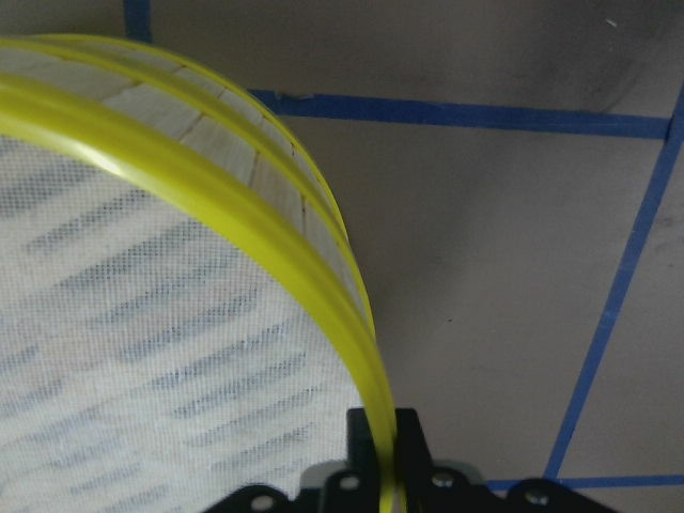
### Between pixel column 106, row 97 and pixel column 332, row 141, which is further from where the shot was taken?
pixel column 332, row 141

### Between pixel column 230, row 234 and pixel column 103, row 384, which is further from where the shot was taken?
pixel column 103, row 384

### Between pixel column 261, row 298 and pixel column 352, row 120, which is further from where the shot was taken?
pixel column 352, row 120

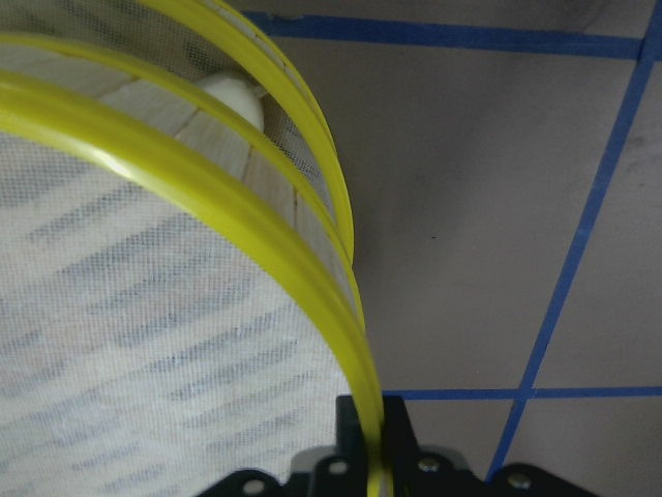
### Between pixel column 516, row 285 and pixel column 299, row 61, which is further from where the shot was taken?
pixel column 516, row 285

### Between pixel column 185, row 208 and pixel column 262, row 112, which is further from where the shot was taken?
pixel column 262, row 112

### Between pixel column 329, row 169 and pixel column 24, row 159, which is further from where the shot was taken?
pixel column 329, row 169

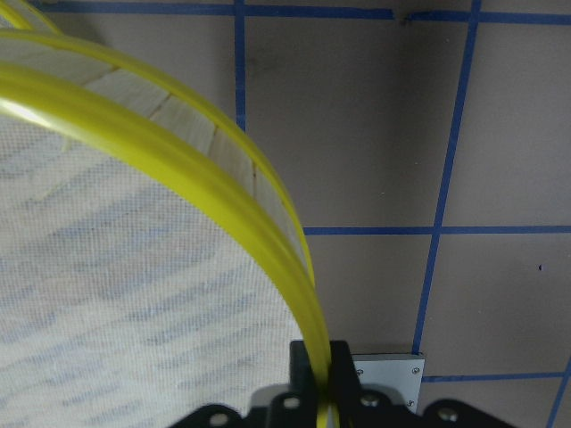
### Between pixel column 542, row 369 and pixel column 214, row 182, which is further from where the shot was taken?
pixel column 542, row 369

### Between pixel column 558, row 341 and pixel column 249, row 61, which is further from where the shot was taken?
pixel column 558, row 341

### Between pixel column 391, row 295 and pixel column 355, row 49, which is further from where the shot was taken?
pixel column 391, row 295

